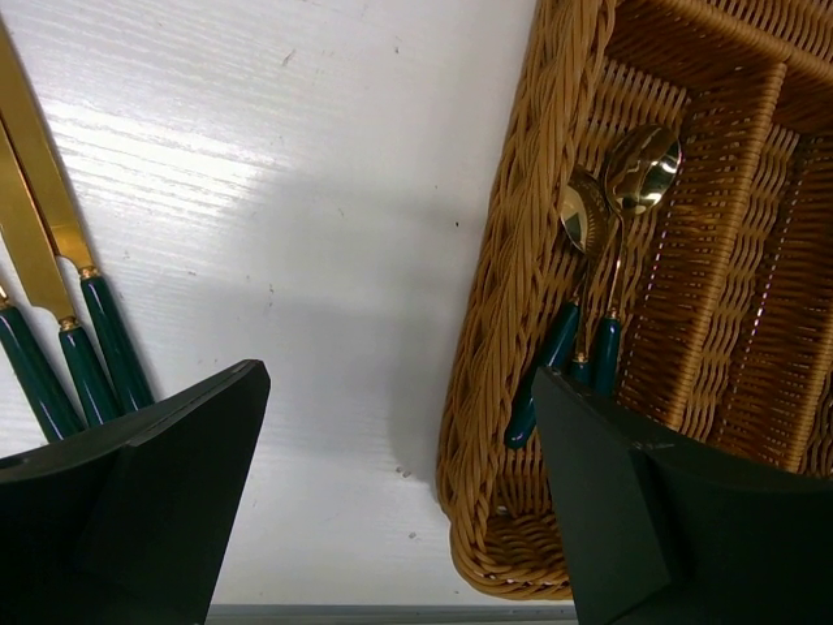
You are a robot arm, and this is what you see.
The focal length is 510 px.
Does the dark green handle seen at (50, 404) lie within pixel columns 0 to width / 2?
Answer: Yes.
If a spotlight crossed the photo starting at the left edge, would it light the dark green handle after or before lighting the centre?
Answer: Before.
